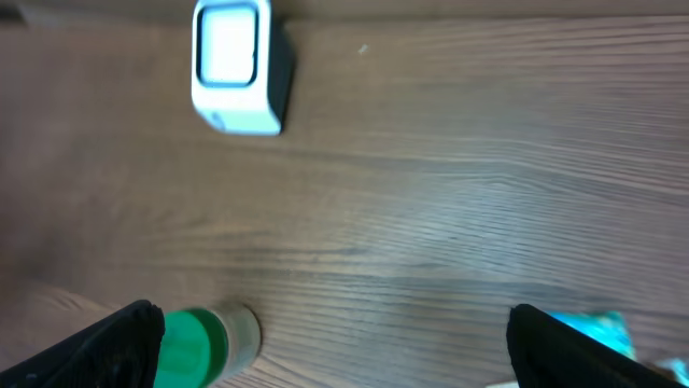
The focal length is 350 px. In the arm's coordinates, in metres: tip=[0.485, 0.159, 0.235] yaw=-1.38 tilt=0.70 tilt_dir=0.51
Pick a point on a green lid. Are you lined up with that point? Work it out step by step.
Green lid: pixel (192, 357)
Going straight down, the gripper lands at: (409, 289)
Error right in the picture ≈ -0.163 m
Error up in the picture ≈ -0.052 m
Picture right, in the arm's axes = (cos(yaw), sin(yaw)) = (cos(-1.38), sin(-1.38)) = (0.190, -0.982)
Picture up, in the arm's axes = (-sin(yaw), cos(yaw)) = (0.982, 0.190)
Move = error right · picture right + error up · picture up = -0.163 · (0.190, -0.982) + (-0.052) · (0.982, 0.190) = (-0.082, 0.150) m
Goal = tip + move = (0.485, 0.159) + (-0.082, 0.150) = (0.403, 0.309) m
Length of the move = √((-0.082)² + 0.150²) = 0.171 m
Lined up (within 0.02 m)? 0.171 ≥ 0.02, so no
